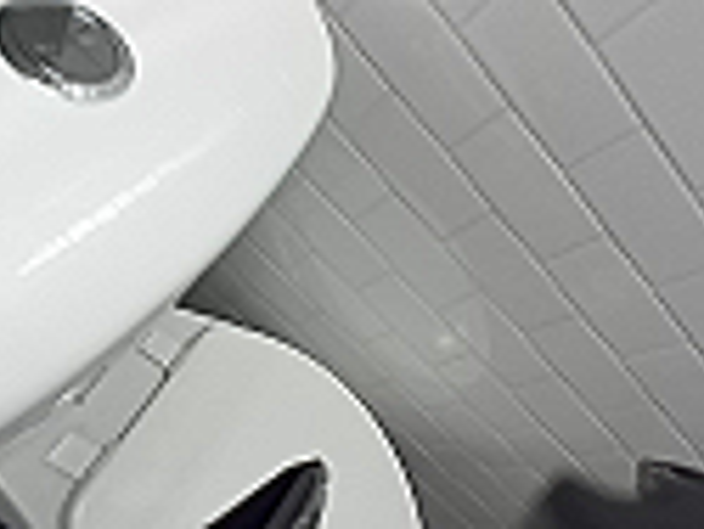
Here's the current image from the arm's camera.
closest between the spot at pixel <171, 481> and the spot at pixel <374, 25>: spot at pixel <374, 25>
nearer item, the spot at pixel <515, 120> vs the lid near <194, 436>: spot at pixel <515, 120>
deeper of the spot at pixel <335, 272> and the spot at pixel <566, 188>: spot at pixel <335, 272>
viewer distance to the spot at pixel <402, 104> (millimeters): 480
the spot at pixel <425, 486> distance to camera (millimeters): 900
